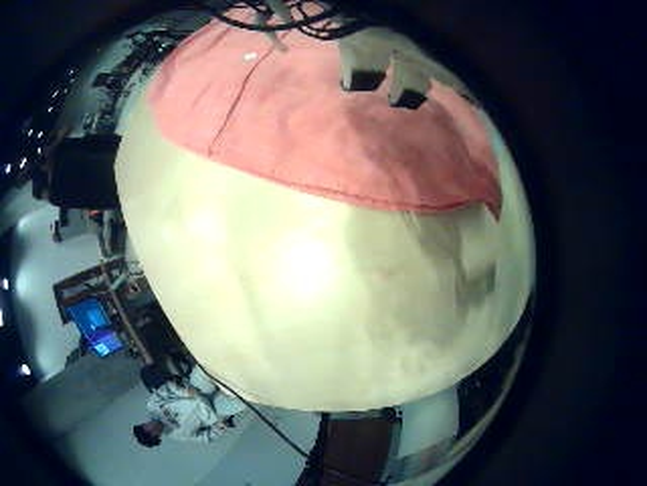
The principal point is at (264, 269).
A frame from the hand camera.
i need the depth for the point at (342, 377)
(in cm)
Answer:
~13.0 cm
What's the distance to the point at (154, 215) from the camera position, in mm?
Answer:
~202 mm
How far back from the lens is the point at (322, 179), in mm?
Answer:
~71 mm
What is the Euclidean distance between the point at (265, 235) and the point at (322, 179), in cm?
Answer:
~6.3 cm
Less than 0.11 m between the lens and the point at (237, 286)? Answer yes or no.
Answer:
No
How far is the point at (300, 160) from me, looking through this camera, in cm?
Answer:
~7.2 cm
